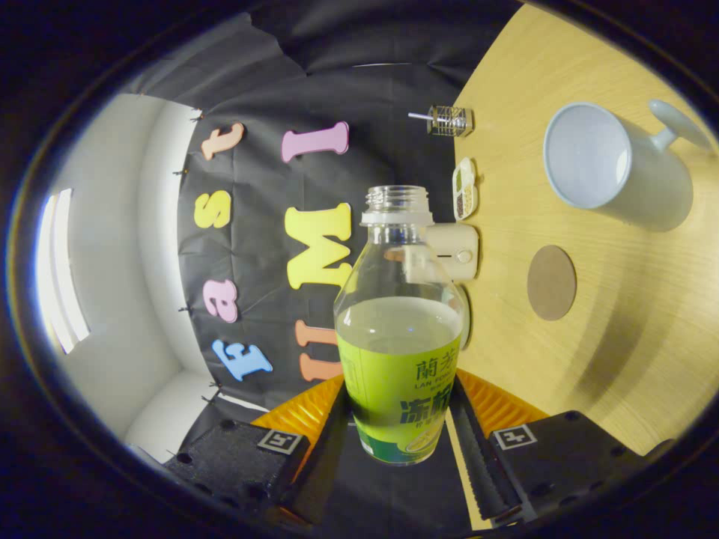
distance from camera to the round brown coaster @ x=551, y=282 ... 8.4 inches
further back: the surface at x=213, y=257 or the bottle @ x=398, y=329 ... The surface at x=213, y=257
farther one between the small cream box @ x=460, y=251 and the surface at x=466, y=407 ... The small cream box @ x=460, y=251
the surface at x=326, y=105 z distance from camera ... 29.2 inches
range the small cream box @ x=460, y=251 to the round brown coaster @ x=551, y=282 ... 9.7 inches
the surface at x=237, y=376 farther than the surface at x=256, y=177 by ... 9.1 inches
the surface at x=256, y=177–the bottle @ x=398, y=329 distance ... 38.1 inches
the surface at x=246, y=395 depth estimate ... 43.2 inches
